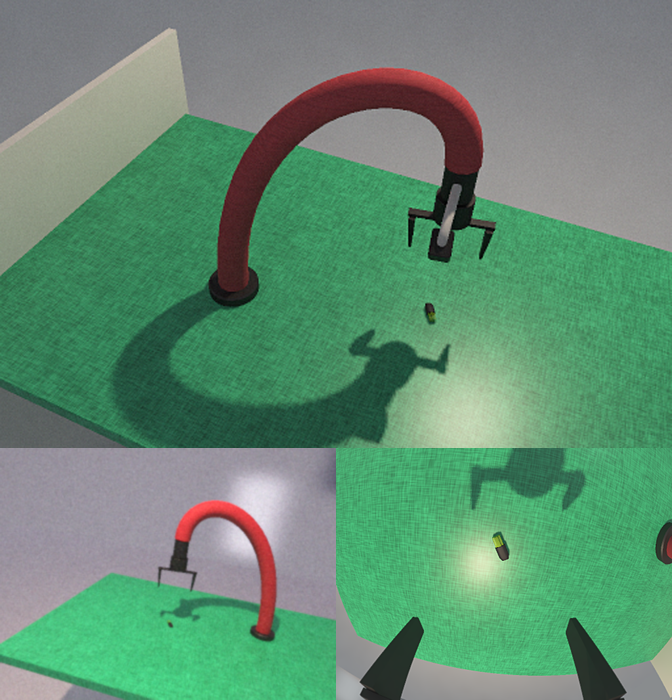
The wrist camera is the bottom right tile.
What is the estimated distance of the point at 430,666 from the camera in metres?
1.818

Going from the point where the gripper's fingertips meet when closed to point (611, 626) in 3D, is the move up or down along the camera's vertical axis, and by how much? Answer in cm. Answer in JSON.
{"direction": "down", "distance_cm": 8.7}

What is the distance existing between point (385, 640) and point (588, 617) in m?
0.527

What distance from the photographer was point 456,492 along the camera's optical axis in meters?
0.204

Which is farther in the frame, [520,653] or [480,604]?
[520,653]

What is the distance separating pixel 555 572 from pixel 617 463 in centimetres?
21.1

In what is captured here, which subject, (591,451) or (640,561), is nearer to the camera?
(591,451)

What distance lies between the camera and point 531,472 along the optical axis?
19.2 centimetres

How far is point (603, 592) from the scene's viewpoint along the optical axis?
0.919 ft

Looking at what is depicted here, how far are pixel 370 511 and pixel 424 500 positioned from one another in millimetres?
117

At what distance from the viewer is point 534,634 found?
1.069ft

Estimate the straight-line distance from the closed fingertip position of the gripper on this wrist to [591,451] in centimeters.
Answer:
26.4

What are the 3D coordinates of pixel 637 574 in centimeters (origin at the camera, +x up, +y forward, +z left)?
(-0.2, 26.2, -27.2)

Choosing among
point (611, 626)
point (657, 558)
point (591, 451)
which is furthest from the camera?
point (611, 626)

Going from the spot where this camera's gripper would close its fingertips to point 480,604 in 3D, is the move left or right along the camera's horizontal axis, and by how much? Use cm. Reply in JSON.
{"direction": "left", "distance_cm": 3.3}

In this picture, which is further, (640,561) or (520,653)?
(520,653)

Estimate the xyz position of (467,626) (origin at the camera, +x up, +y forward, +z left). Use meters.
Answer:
(-0.105, 0.316, 0.073)

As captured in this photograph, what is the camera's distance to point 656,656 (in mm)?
440

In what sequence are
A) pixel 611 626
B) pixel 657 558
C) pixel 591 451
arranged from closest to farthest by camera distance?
pixel 591 451
pixel 657 558
pixel 611 626

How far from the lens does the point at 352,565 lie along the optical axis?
0.831 feet

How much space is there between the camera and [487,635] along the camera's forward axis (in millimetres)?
328

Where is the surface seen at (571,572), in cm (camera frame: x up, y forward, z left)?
(0.3, 26.0, -11.2)

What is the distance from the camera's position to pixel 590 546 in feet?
0.785

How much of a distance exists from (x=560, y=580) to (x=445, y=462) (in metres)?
0.256

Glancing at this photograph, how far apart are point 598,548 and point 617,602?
0.147m

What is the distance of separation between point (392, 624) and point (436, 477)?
13.46 inches

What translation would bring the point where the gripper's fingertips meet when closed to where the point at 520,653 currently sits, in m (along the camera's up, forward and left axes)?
(-0.148, 0.246, -0.048)
